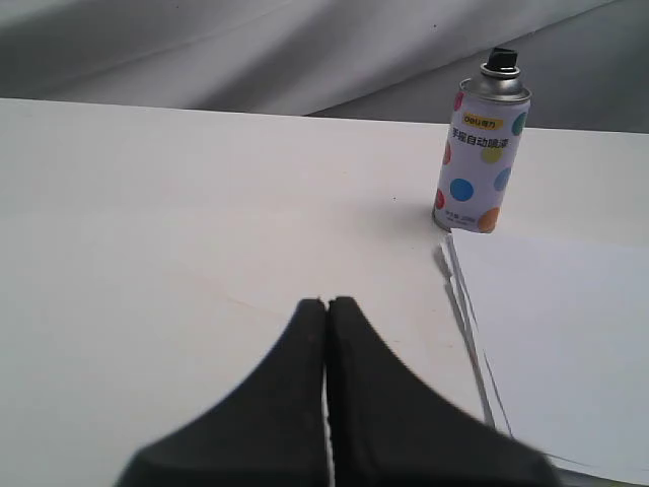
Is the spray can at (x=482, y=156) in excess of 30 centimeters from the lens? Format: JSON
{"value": true}
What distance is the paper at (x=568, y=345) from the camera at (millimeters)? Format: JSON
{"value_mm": 352}
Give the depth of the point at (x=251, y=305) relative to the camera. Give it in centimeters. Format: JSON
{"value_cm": 37.4}
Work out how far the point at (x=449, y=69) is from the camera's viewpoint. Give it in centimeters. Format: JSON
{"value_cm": 90.5}
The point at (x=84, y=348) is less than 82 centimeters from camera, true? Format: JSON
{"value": true}
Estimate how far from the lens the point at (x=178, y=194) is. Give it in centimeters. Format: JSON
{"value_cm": 50.5}
